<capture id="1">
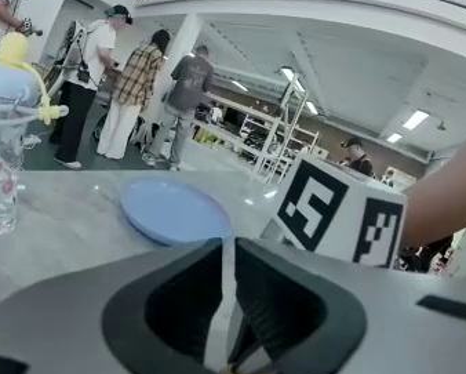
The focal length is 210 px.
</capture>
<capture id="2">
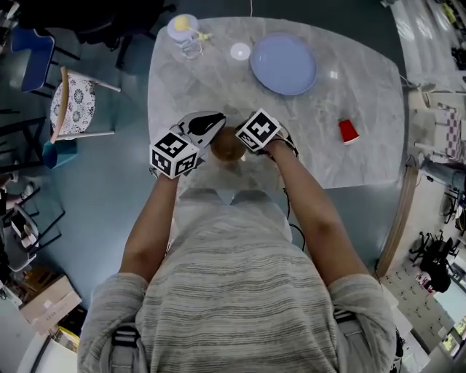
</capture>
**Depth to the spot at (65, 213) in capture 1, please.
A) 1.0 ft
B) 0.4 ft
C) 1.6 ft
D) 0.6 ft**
A)

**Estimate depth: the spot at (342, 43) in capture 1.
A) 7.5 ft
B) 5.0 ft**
A)

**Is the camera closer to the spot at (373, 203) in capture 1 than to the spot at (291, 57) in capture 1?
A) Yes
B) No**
A)

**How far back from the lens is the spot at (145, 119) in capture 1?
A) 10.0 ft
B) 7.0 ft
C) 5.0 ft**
A)

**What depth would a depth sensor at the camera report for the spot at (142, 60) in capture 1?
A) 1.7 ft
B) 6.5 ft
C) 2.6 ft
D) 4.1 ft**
B)

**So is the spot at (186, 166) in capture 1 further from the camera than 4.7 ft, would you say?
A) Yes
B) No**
A)

